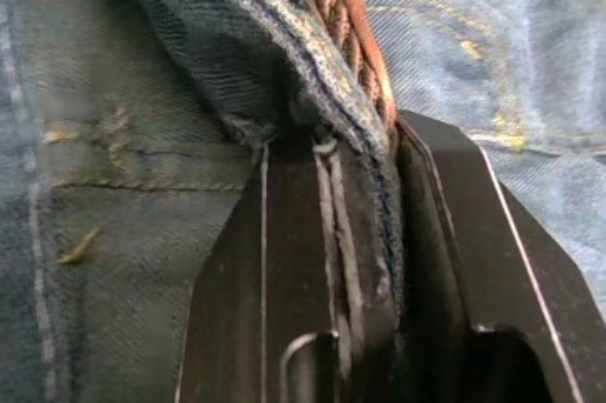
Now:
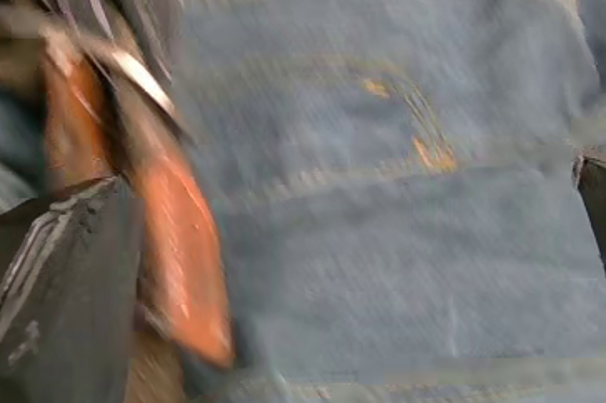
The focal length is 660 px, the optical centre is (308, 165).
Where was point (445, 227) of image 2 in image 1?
hidden
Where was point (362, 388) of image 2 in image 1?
hidden
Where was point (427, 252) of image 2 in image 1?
hidden
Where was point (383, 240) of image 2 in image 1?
hidden
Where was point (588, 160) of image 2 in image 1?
on the gripper
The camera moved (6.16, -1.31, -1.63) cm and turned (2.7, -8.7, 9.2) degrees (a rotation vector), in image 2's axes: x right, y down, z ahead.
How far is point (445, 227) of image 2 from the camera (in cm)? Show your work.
Match in image 1: hidden, so can't triangulate
Estimated depth ≈ 23.3 cm
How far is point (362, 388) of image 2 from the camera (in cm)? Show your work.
Match in image 1: hidden, so can't triangulate
Estimated depth ≈ 19.0 cm
